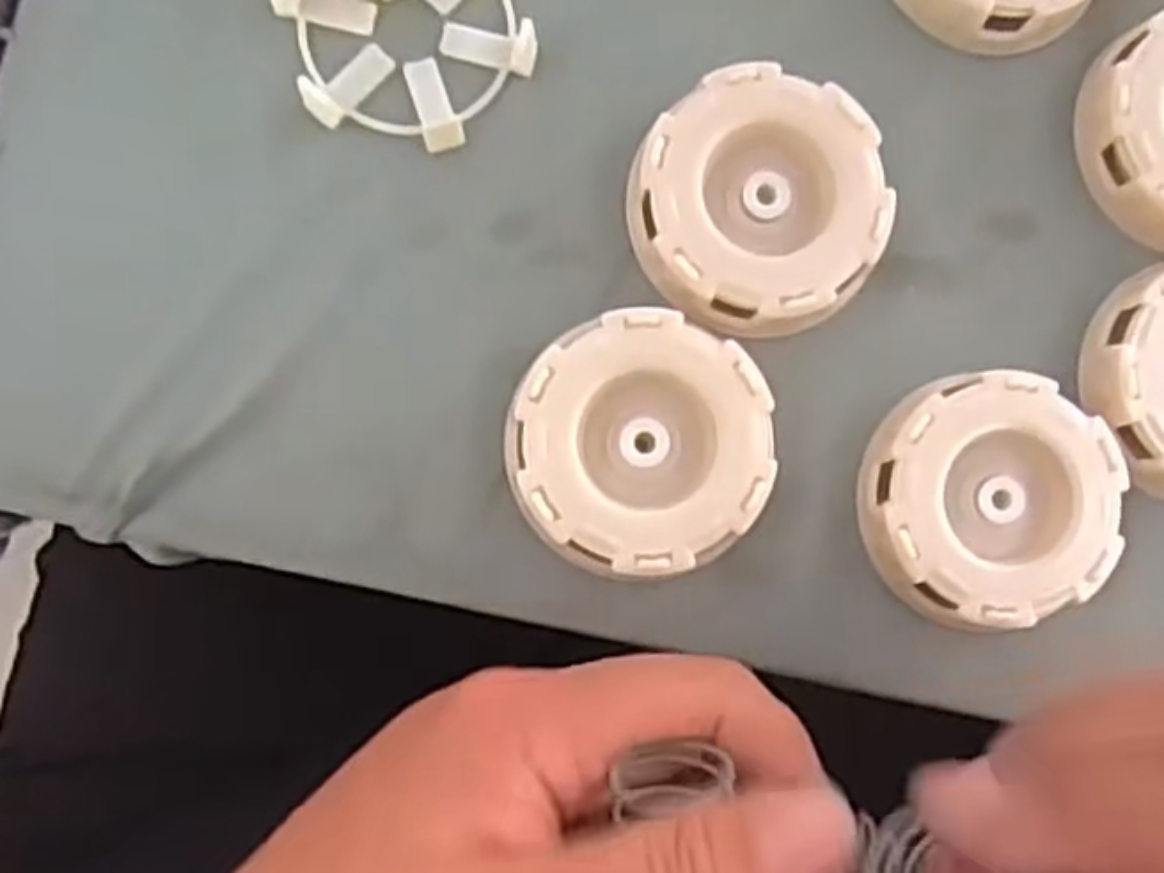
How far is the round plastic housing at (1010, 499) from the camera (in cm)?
28.8
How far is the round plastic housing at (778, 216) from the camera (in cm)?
28.5
